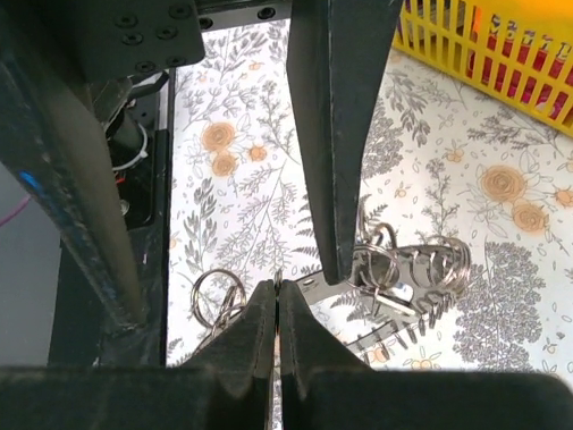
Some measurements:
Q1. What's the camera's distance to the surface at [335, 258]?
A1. Approximately 12 cm.

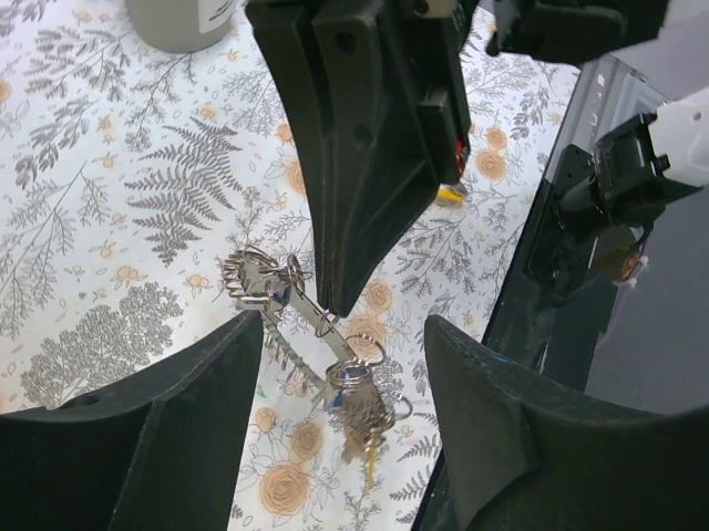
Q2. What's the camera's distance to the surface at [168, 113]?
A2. Approximately 43 cm.

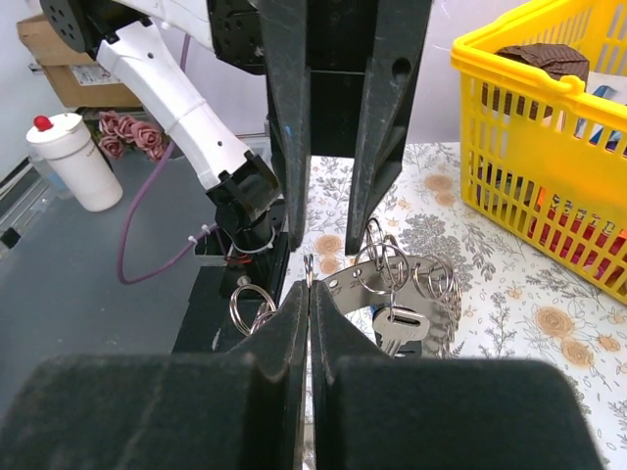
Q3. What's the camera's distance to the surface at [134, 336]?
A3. Approximately 51 cm.

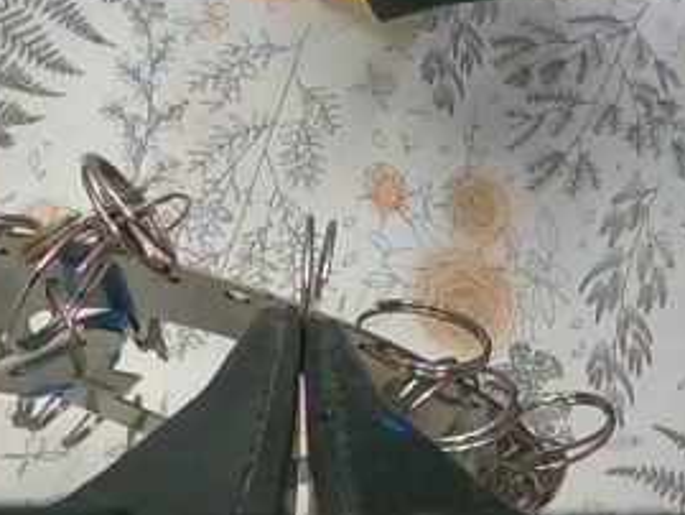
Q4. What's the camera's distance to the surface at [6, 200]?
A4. Approximately 37 cm.

